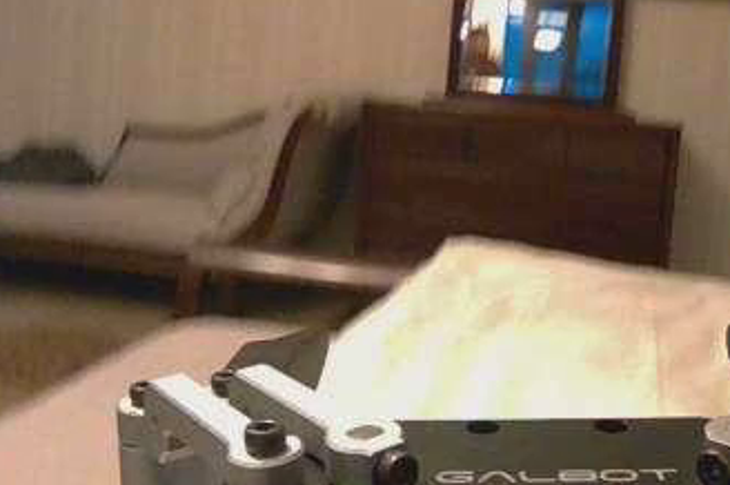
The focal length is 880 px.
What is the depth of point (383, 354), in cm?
105.8
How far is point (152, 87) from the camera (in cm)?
369.4
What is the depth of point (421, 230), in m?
3.143
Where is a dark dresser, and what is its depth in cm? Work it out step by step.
Location: (579, 181)
Edge pixels: (360, 177), (674, 185)
Size in pixels = sqrt((674 - 360)^2 + (185 - 177)^2) = 314 px
Actual size: about 110.6 cm
Depth = focal length * actual size / size in pixels = 880 * 110.6 / 314 = 310.0 cm
